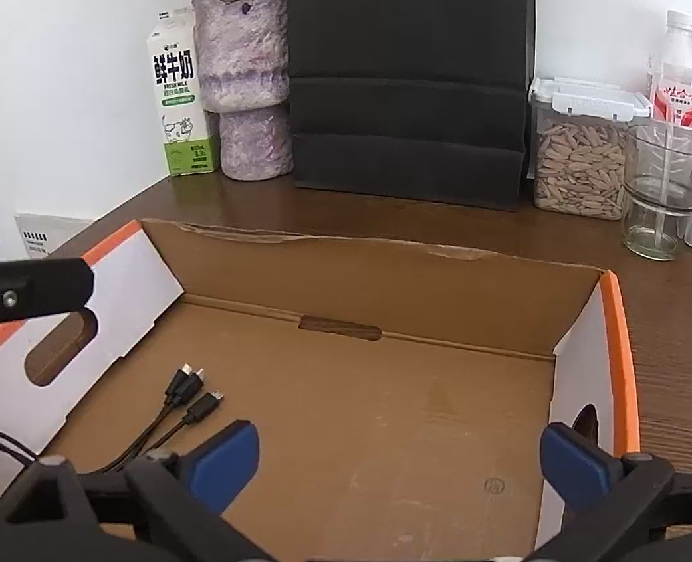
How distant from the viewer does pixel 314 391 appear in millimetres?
287

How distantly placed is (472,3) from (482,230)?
0.217 metres

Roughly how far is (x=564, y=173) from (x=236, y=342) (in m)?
0.341

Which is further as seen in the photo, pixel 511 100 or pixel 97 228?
pixel 97 228

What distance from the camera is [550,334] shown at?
27.7 centimetres

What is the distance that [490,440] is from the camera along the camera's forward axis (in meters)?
0.242

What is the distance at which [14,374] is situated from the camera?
24.7 cm

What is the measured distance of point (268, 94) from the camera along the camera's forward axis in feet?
1.756

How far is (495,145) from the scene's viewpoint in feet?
1.477

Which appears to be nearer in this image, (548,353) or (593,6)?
(548,353)

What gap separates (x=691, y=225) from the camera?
1.266ft

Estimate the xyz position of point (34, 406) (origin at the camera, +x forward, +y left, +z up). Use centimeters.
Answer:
(25.3, 19.4, -7.2)

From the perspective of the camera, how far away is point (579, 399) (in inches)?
8.38

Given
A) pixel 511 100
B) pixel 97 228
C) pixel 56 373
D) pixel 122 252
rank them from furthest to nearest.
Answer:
pixel 97 228 > pixel 511 100 > pixel 122 252 > pixel 56 373

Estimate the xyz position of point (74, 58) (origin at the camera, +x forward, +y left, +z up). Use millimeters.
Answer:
(761, 519, 420)

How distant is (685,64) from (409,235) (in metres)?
0.343

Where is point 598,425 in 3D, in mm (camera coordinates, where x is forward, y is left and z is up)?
(181, -105, -60)

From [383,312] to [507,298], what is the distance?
0.264ft

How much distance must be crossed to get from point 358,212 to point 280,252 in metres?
0.194

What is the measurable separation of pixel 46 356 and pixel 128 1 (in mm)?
651

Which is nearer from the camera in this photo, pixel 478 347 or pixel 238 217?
pixel 478 347

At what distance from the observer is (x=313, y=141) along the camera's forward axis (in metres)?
0.531

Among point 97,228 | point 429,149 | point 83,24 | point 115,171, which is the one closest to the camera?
point 429,149
